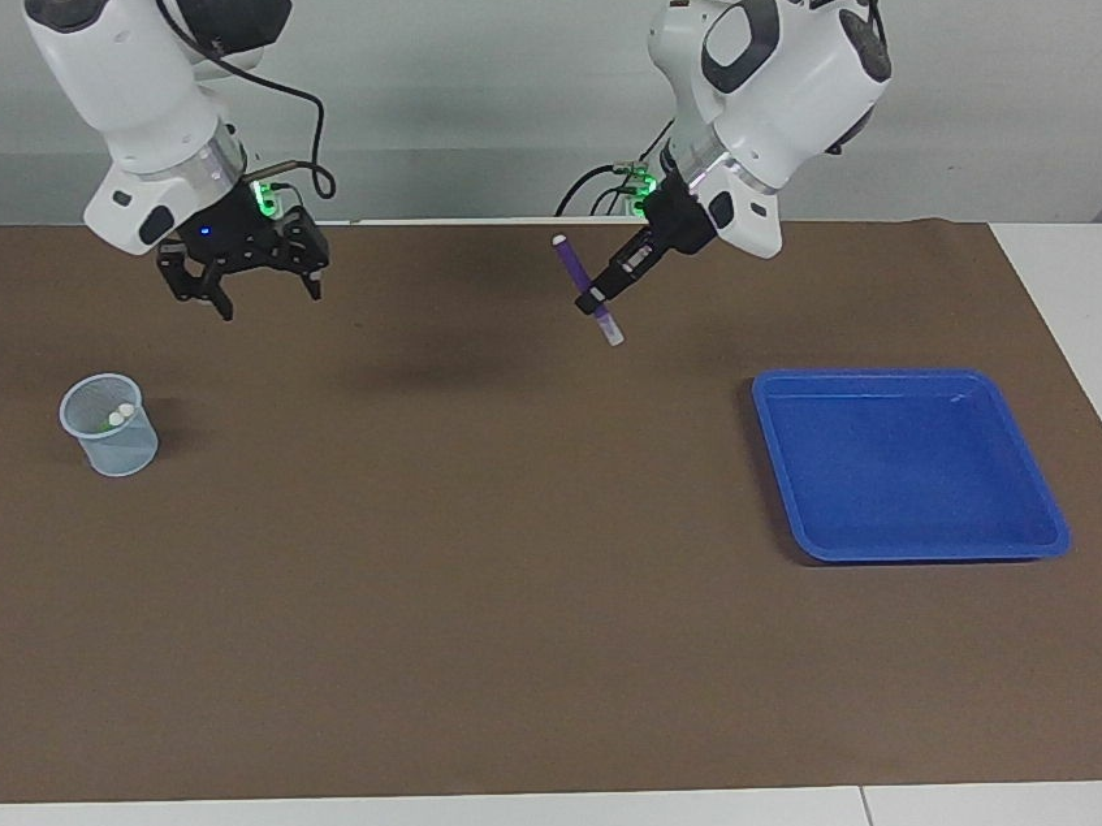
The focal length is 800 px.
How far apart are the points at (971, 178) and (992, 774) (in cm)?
171.2
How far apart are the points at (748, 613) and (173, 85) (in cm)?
78.1
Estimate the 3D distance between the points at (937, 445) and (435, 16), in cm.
121.8
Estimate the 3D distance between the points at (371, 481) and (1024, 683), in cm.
75.4
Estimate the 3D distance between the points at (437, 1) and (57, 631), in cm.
132.9
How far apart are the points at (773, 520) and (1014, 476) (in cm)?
31.6
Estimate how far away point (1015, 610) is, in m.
0.91
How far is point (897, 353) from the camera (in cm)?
111.4
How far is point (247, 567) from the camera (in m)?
0.92
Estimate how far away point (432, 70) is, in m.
1.73
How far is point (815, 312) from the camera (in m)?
1.15
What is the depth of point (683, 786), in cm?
78.9
